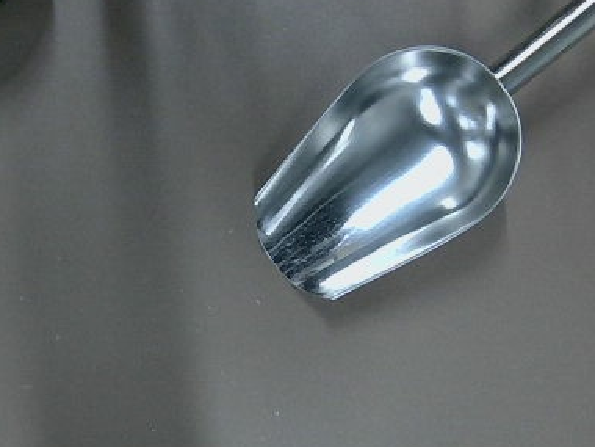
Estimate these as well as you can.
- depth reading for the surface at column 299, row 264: 394 mm
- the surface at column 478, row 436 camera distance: 398 mm
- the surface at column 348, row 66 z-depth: 421 mm
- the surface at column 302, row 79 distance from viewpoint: 420 mm
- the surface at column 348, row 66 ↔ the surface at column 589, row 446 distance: 251 mm
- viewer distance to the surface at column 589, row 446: 398 mm
